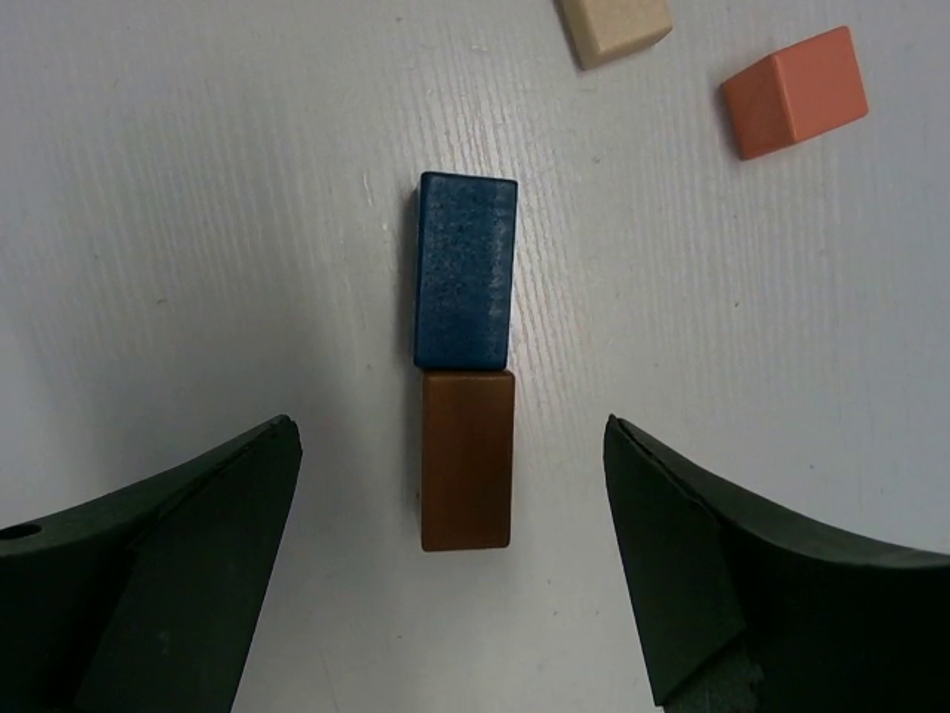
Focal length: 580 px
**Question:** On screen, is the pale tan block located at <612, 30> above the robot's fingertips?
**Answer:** yes

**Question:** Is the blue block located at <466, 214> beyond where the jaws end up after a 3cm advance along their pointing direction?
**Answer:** yes

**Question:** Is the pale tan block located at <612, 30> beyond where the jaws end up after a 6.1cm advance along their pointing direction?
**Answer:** yes

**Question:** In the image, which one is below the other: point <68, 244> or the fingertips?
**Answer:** the fingertips

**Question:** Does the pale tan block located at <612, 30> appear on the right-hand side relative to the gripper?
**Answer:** yes

